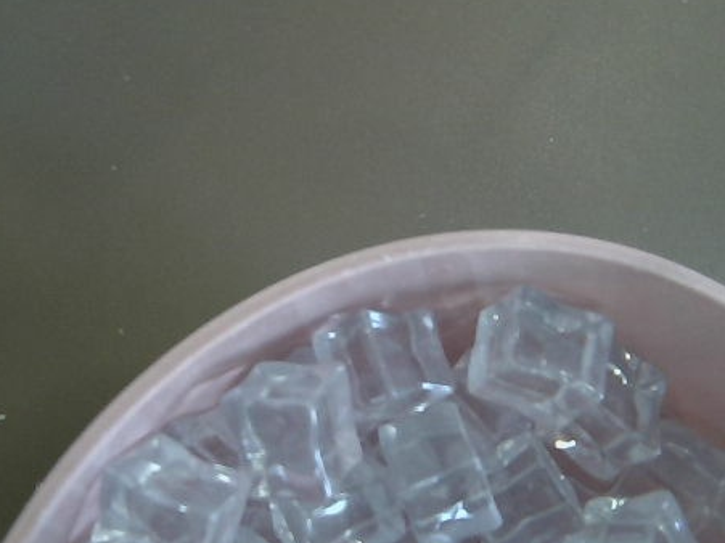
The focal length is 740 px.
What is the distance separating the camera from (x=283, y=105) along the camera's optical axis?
0.234 meters

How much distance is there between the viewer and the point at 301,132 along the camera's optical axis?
235mm

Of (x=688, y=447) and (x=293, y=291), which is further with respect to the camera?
(x=688, y=447)

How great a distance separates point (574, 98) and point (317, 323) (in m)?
0.151

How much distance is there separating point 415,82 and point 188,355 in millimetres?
153

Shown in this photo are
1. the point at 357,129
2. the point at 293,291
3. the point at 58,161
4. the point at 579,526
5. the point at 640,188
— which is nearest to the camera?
the point at 293,291

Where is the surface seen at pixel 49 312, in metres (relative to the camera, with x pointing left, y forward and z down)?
(0.090, 0.208, 0.012)

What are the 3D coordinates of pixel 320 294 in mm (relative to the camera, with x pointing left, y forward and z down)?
(8, 137, 4)

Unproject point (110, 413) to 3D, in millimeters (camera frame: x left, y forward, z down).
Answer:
(42, 122, 24)

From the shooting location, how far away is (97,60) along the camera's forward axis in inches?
8.68

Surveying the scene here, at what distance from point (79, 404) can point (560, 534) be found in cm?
13.4

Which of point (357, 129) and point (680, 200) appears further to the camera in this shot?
point (680, 200)

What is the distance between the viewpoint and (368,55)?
9.62 inches

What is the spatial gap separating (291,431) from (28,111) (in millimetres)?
127

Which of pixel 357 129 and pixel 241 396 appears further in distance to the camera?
pixel 357 129

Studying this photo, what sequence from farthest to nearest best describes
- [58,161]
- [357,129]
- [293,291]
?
[357,129]
[58,161]
[293,291]

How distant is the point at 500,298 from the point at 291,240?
8.5 cm

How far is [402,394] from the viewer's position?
0.168 meters

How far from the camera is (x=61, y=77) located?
217 mm

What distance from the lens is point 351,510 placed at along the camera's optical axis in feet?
0.544

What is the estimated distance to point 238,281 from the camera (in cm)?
22.4

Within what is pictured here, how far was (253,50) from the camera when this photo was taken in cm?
23.4

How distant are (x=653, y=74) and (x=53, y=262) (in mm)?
212
